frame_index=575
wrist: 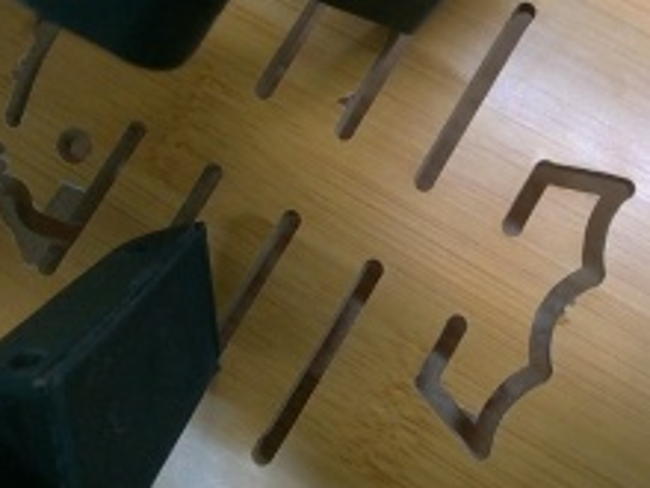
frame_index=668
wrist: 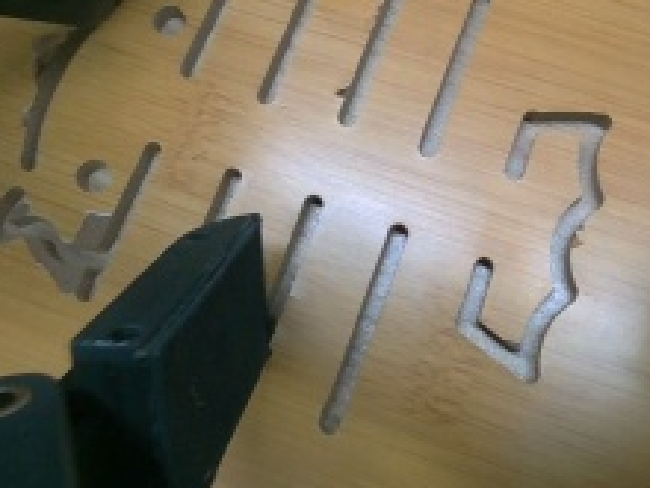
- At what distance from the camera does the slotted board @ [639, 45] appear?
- 4.2 inches, roughly.
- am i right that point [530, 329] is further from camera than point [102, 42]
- no
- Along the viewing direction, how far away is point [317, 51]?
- Approximately 4.6 inches.
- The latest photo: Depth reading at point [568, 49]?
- Point [568, 49] sits about 4.3 inches away.
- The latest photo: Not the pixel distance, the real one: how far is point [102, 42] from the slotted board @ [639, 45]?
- I get 3.8 inches.
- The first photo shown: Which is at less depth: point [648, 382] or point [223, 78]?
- Pretty sure it's point [648, 382].
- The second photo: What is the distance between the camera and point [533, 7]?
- I'd estimate 4.4 inches.
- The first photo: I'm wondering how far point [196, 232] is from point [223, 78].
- My estimate is 1.1 inches.
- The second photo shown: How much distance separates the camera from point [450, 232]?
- 4.2 inches or so.
